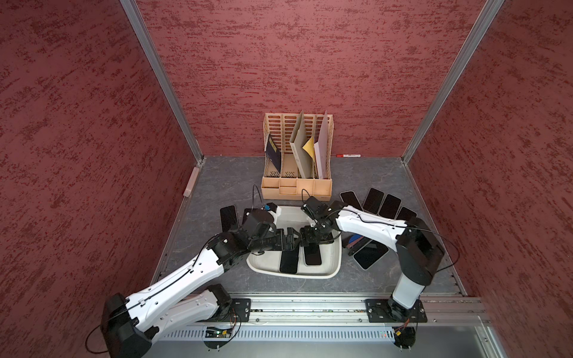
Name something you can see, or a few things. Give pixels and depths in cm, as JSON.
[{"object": "black phone", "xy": [229, 214], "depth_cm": 99.7}, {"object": "grey cardboard folder", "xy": [306, 161], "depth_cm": 102.9}, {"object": "dark blue booklet", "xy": [273, 151], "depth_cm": 113.8}, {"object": "beige plastic file organizer", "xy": [298, 149], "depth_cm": 91.6}, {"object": "pink grey folder", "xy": [321, 163], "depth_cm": 95.9}]
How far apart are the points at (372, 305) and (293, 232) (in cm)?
41.3
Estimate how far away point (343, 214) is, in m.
0.606
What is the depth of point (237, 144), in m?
1.206
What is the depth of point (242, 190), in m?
1.088
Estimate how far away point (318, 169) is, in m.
0.978
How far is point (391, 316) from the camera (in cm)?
73.7
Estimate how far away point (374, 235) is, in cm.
54.2
